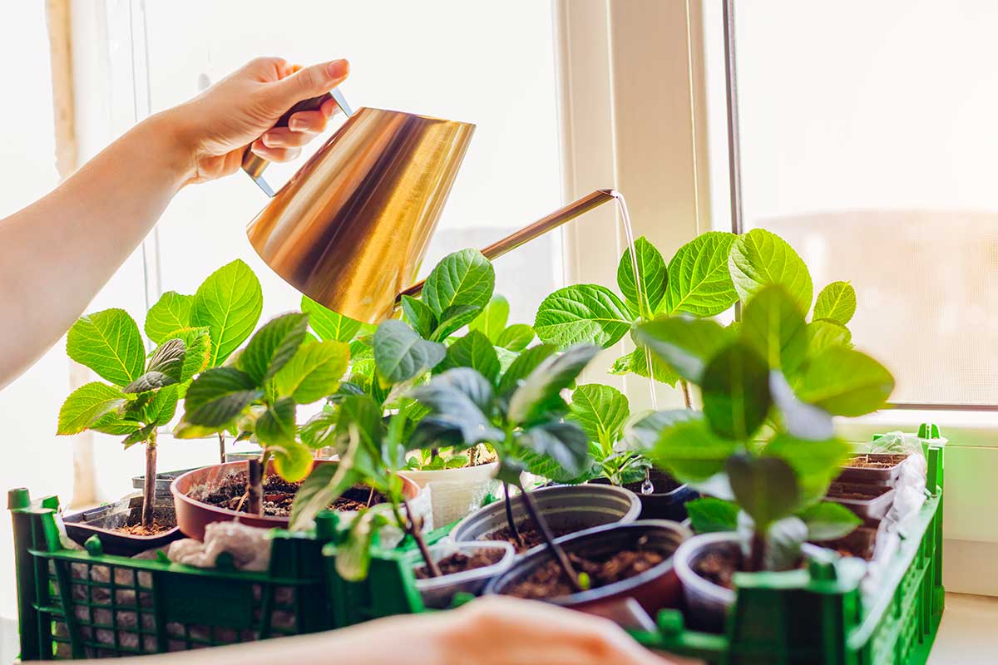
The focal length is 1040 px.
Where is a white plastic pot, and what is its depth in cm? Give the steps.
Position in the image: (456, 490)
Endpoints: (430, 495), (495, 481)
Apparent span = √((495 - 430)² + (495 - 481)²) = 66 px
Real span ≈ 5.5 cm
Distance from the camera = focal length × real span / apparent span = 1040 × 5.5 / 66 = 86.7 cm
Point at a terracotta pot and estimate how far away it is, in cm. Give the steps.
Position in the image: (215, 514)
Endpoints: (174, 504), (417, 488)
Apparent span = √((417 - 174)² + (504 - 488)²) = 244 px
Real span ≈ 18.6 cm
Distance from the camera = focal length × real span / apparent span = 1040 × 18.6 / 244 = 79.3 cm
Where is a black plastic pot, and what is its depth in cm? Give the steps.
Position in the image: (119, 519)
Endpoints: (66, 528), (179, 529)
Apparent span = √((179 - 66)² + (529 - 528)²) = 113 px
Real span ≈ 9.3 cm
Distance from the camera = focal length × real span / apparent span = 1040 × 9.3 / 113 = 85.6 cm
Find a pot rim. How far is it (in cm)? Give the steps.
Position in the image: (255, 518)
Endpoints: (171, 494), (421, 490)
Apparent span = √((421 - 171)² + (494 - 490)²) = 250 px
Real span ≈ 18.7 cm
Distance from the camera = focal length × real span / apparent span = 1040 × 18.7 / 250 = 77.8 cm
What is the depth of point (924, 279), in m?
1.006
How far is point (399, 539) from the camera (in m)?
0.729
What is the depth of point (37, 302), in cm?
92.7
